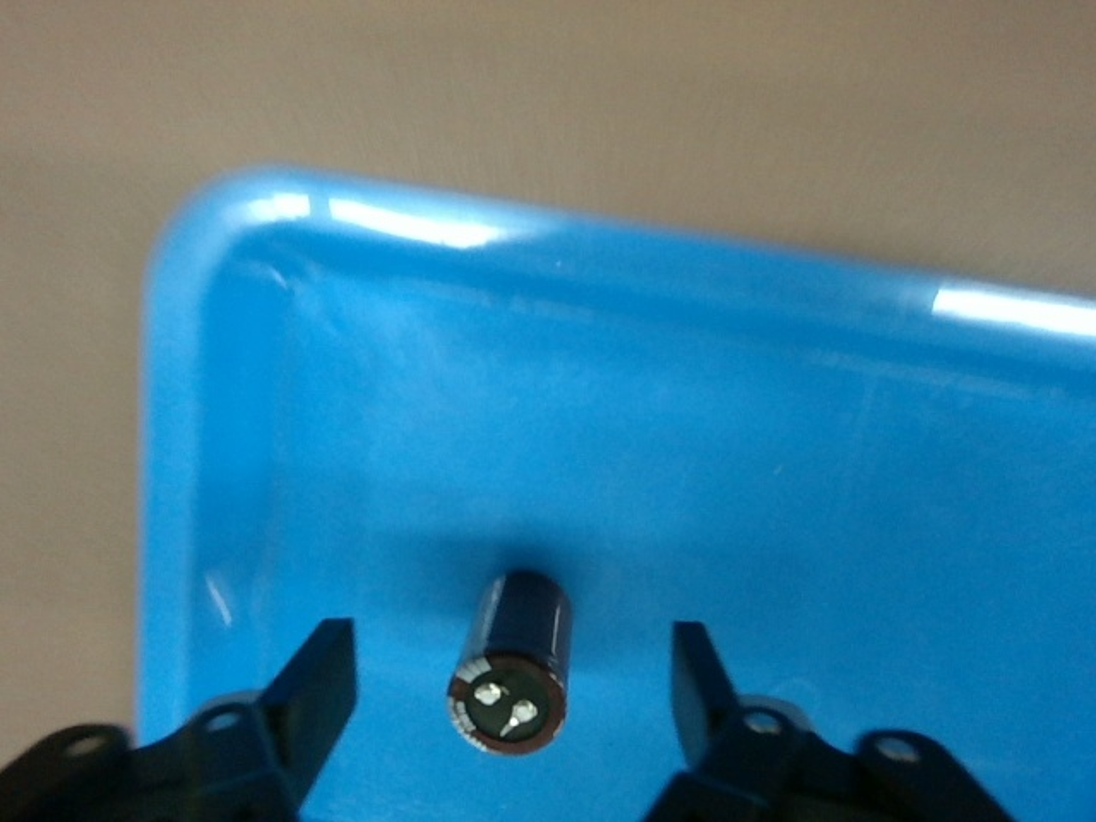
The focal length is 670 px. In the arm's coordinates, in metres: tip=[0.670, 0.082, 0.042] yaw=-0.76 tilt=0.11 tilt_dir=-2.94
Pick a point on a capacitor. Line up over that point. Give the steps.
Capacitor: pixel (507, 685)
Going straight down, the gripper lands at: (511, 669)
Offset right in the image ≈ -0.001 m
Offset up in the image ≈ -0.002 m
Image right, in the arm's axes = (cos(yaw), sin(yaw)) = (cos(-0.76), sin(-0.76)) = (0.725, -0.689)
Image up, in the arm's axes = (-sin(yaw), cos(yaw)) = (0.689, 0.725)
Move = offset right · image right + offset up · image up = -0.001 · (0.725, -0.689) + (-0.002) · (0.689, 0.725) = (-0.002, -0.001) m
Target = tip + move = (0.670, 0.082) + (-0.002, -0.001) = (0.668, 0.081) m
Length of the move = √((-0.002)² + (-0.001)²) = 0.002 m
Lined up to begin with (within 0.02 m)? 0.002 < 0.02, so yes
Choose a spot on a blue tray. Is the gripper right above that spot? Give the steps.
Blue tray: pixel (416, 394)
Going straight down, the gripper lands at: (511, 669)
Offset right in the image ≈ -0.032 m
Offset up in the image ≈ 0.064 m
Image right, in the arm's axes = (cos(yaw), sin(yaw)) = (cos(-0.76), sin(-0.76)) = (0.725, -0.689)
Image up, in the arm's axes = (-sin(yaw), cos(yaw)) = (0.689, 0.725)
Move = offset right · image right + offset up · image up = -0.032 · (0.725, -0.689) + 0.064 · (0.689, 0.725) = (0.021, 0.068) m
Target = tip + move = (0.670, 0.082) + (0.021, 0.068) = (0.691, 0.150) m
Length of the move = √(0.021² + 0.068²) = 0.071 m
Lined up (within 0.02 m)? 0.071 ≥ 0.02, so no
